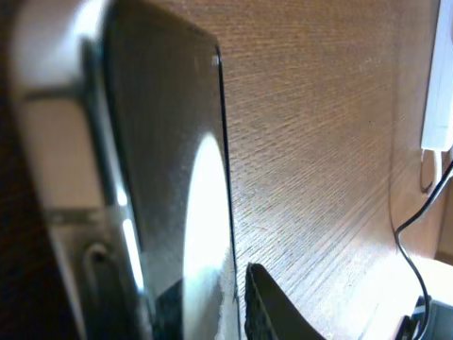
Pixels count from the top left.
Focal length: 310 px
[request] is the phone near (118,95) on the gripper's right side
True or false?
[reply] false
